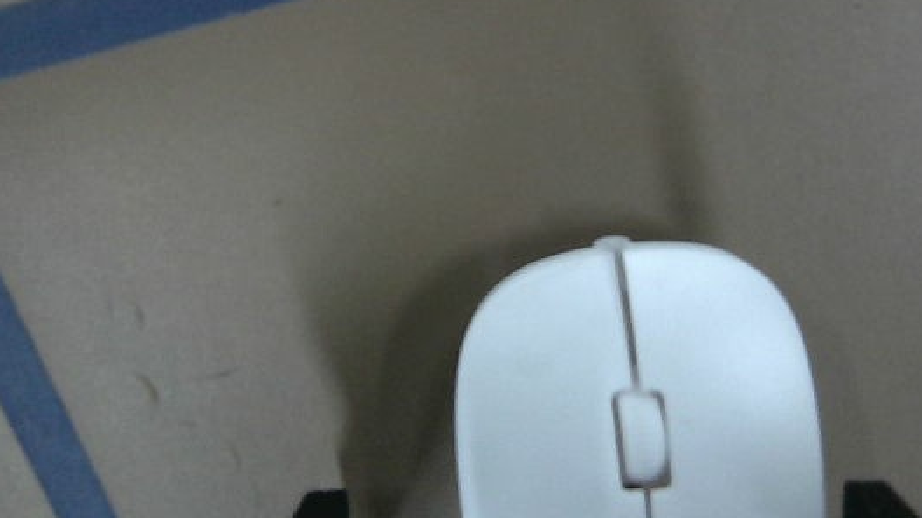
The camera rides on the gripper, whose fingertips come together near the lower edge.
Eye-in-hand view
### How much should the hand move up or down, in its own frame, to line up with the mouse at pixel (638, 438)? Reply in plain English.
To bring the jaws onto the mouse at pixel (638, 438) vertically in the wrist view, the gripper should travel 0.027 meters up.

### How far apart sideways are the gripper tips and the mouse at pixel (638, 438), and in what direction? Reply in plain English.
Laterally, the mouse at pixel (638, 438) lies away from the gripper tips by 0.005 meters right.

